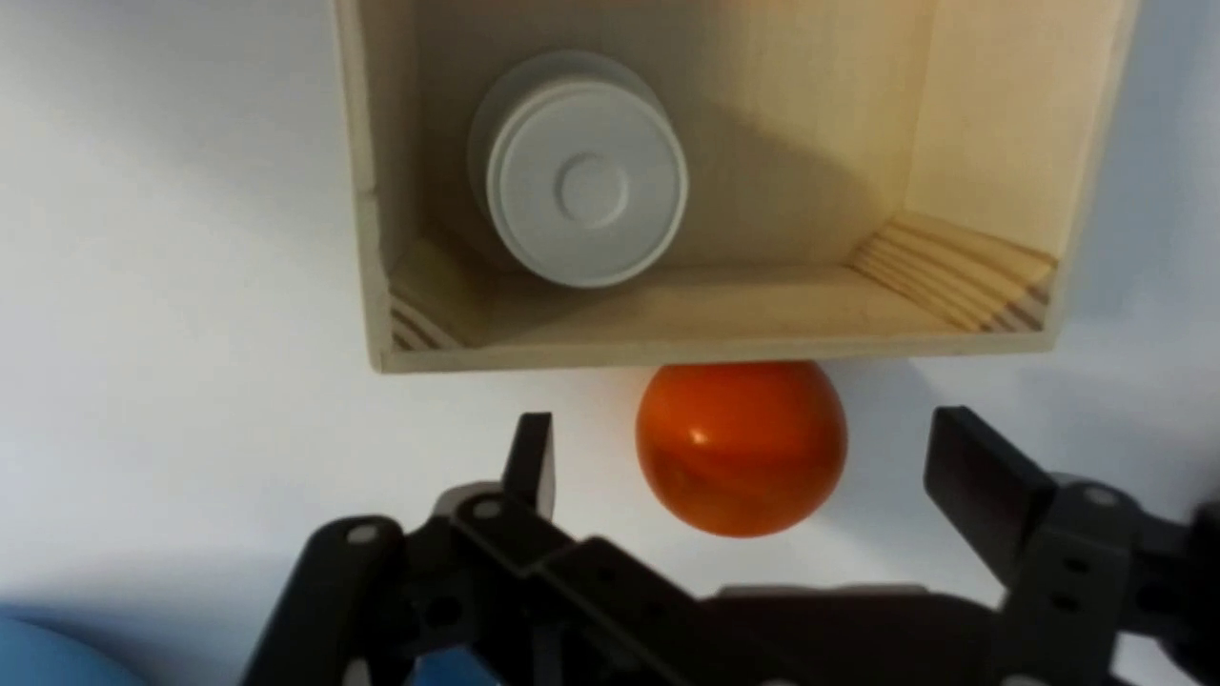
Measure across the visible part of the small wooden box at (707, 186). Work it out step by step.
Real size: about 13.1 cm
Endpoints: (352, 186), (1091, 186)
Size in pixels = 1091 - 352 = 739 px
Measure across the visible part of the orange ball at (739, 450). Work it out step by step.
Real size: about 4.9 cm
Endpoints: (636, 454), (846, 447)
Size in pixels = sqrt((846 - 636)^2 + (454 - 447)^2) = 210 px
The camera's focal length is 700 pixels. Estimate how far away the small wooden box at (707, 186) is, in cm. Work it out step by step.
Depth = focal length * real size / size in pixels = 700 * 13.1 / 739 = 12.4 cm
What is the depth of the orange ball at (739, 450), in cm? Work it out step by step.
Depth = focal length * real size / size in pixels = 700 * 4.9 / 210 = 16.3 cm
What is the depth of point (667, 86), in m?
0.161
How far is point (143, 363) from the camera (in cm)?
17.5
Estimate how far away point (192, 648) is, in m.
0.208
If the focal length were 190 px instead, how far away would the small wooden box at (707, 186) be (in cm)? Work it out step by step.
Depth = focal length * real size / size in pixels = 190 * 13.1 / 739 = 3.4 cm
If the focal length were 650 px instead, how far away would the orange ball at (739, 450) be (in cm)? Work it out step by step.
Depth = focal length * real size / size in pixels = 650 * 4.9 / 210 = 15.2 cm
